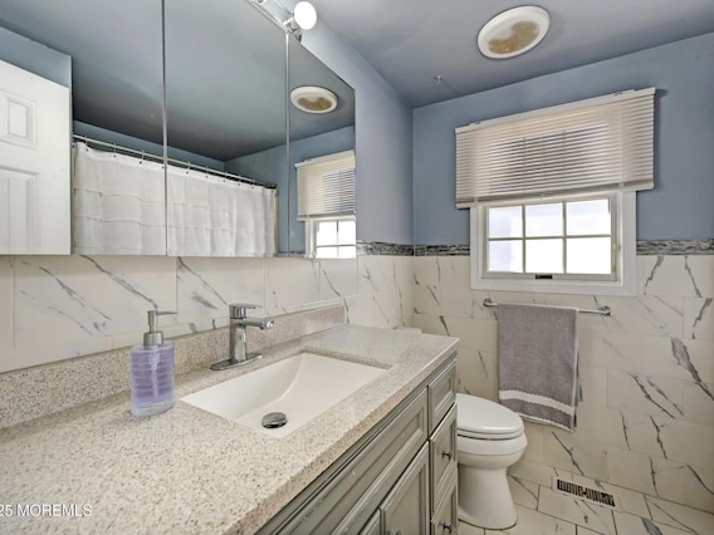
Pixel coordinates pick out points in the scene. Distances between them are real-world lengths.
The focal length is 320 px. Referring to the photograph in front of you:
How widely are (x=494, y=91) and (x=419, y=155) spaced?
589 millimetres

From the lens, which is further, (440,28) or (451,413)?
(440,28)

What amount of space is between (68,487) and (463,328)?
6.42 feet

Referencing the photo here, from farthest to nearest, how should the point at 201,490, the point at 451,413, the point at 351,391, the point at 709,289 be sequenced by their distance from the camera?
the point at 709,289
the point at 451,413
the point at 351,391
the point at 201,490

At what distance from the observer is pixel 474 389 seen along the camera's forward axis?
2.05 meters

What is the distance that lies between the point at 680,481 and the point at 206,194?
2.48 meters

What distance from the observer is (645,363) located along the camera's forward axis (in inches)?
63.2

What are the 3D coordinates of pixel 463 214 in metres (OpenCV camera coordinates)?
(0.70, -0.35, 2.11)

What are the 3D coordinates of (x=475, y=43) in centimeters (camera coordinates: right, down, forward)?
(60, -112, 160)

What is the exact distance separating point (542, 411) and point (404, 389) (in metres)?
1.46

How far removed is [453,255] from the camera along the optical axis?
2.13 metres

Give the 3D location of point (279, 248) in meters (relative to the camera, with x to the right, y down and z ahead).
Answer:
(-0.29, -0.07, 1.24)

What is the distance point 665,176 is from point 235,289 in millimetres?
2078

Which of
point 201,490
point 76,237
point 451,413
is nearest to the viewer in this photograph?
point 201,490

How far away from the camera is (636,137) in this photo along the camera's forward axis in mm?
1603

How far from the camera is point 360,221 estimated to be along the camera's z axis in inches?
67.6

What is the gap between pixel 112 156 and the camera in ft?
2.62

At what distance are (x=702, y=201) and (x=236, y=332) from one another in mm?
2150

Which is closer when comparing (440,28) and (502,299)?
(440,28)

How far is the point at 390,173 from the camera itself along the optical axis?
78.6 inches

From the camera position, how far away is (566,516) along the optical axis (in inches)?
60.2

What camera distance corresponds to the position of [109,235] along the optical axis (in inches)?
30.8
